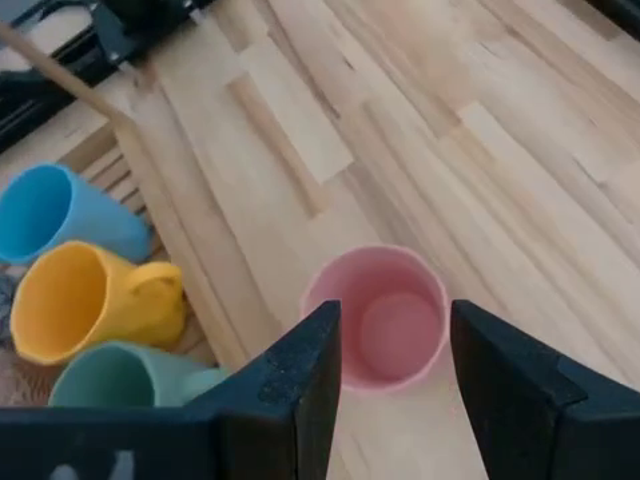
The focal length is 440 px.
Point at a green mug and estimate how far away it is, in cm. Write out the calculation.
Position in the image: (124, 375)
Edges: (62, 374), (226, 374)
Span in pixels = 226 - 62 = 164 px
Actual span ≈ 11.1 cm
Distance = focal length · actual span / span in pixels = 440 · 11.1 / 164 = 29.8 cm
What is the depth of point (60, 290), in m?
0.343
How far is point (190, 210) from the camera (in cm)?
43.5
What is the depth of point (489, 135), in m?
0.373
